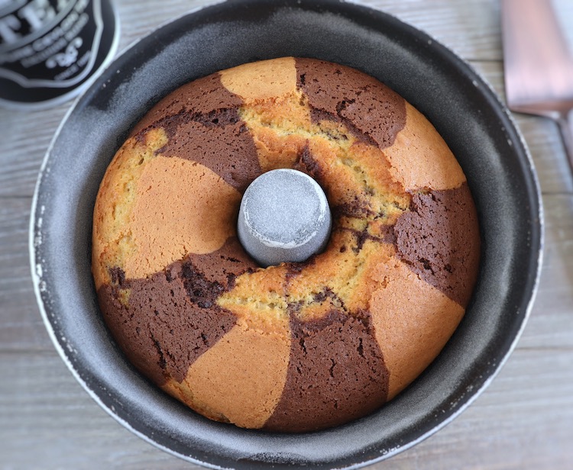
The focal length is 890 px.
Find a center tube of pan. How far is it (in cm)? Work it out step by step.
Location: (283, 217)
Edges: (259, 263), (307, 175)
Size in the image = √((307 - 259)² + (263 - 175)²) = 100 px
Actual size ≈ 5.2 cm
Distance = focal length × actual size / size in the image = 890 × 5.2 / 100 = 46.3 cm
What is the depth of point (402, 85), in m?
0.519
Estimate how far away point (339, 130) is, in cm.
48.4
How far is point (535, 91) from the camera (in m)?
0.598
